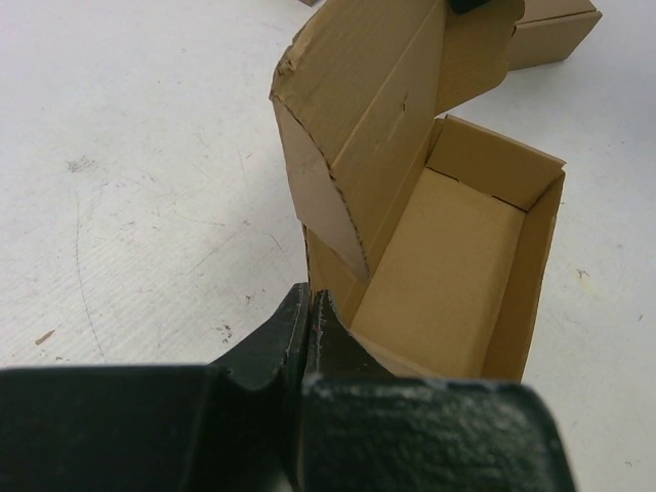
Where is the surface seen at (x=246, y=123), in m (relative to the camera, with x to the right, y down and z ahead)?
(-0.066, -0.105, 0.333)

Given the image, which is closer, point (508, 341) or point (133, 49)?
point (508, 341)

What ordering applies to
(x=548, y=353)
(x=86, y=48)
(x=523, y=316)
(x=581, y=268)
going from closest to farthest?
(x=523, y=316)
(x=548, y=353)
(x=581, y=268)
(x=86, y=48)

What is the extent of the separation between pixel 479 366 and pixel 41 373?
265mm

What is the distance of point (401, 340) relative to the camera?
0.866ft

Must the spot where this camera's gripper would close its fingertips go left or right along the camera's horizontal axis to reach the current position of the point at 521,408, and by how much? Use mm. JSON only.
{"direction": "right", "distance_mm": 20}

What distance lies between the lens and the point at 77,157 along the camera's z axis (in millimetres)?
306

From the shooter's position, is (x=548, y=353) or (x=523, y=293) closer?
(x=523, y=293)

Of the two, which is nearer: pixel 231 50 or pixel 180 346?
pixel 180 346

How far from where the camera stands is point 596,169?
1.135ft

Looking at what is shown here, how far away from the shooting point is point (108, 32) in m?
0.363

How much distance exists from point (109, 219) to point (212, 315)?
0.346 feet

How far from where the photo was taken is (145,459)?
29 millimetres

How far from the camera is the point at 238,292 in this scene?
10.74 inches

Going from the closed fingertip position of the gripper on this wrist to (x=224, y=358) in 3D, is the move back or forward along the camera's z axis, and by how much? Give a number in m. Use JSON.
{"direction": "back", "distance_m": 0.066}

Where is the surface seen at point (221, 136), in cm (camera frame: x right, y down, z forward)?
(-8.4, -9.2, 32.5)

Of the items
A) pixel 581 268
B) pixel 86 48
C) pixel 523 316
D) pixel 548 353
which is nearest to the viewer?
pixel 523 316

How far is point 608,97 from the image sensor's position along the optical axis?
38.4 centimetres

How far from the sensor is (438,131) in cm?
29.7

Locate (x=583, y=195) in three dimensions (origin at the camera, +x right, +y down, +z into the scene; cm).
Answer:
(21.5, -4.6, 33.3)

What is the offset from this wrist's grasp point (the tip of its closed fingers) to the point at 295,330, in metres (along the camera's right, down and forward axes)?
(-0.002, 0.003, -0.050)

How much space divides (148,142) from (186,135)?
3.0 centimetres

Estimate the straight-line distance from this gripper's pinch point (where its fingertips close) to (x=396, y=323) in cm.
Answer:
13.4

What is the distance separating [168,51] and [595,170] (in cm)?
39.1

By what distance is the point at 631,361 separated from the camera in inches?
10.96

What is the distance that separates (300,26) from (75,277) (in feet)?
0.986

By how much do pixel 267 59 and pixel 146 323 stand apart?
25.3cm
